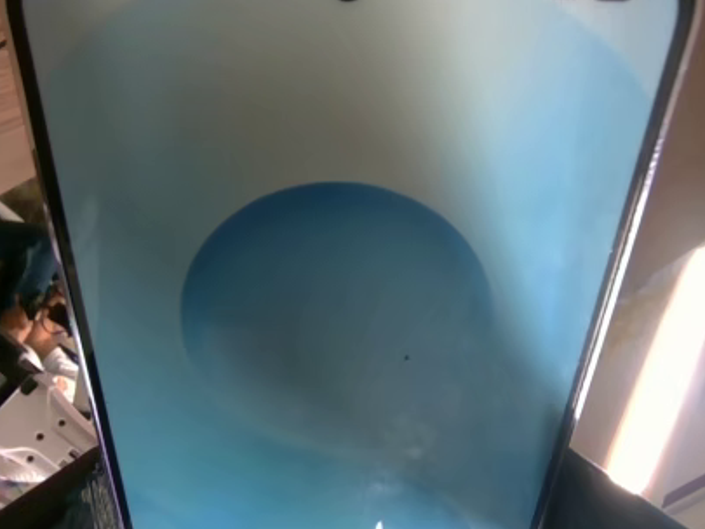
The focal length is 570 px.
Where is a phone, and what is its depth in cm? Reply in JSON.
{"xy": [347, 138], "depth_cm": 6.6}
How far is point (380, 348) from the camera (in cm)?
7.9
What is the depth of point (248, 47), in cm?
6.1
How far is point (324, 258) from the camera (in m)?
0.073
